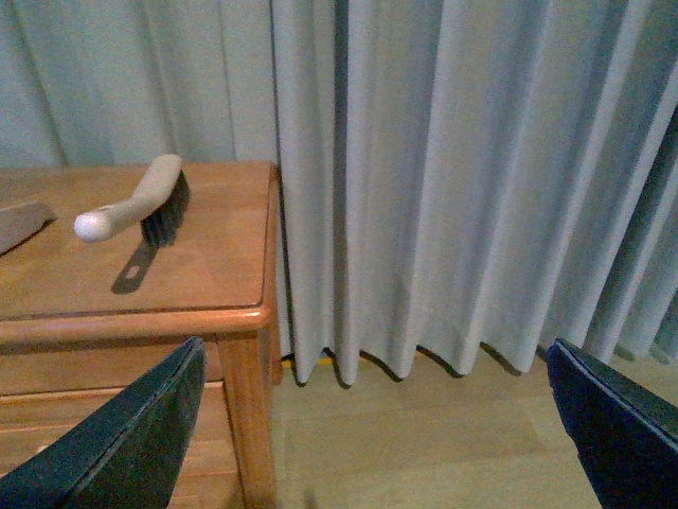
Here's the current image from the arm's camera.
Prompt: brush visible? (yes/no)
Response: Yes.

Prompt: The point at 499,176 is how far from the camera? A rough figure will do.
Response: About 71cm.

